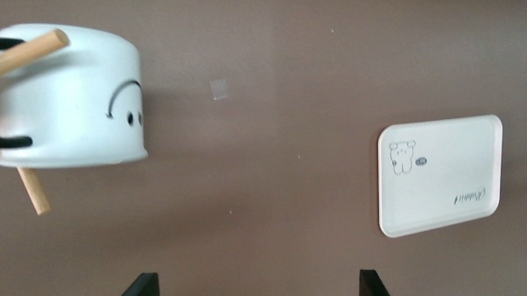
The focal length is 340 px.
1. What lateral offset do the fingertips have to make up to be aligned with the white mug seen at x=71, y=107?
0.138 m to the left.
2. How far in front of the end effector tip, along its axis, is the white mug seen at x=71, y=107?
0.080 m.
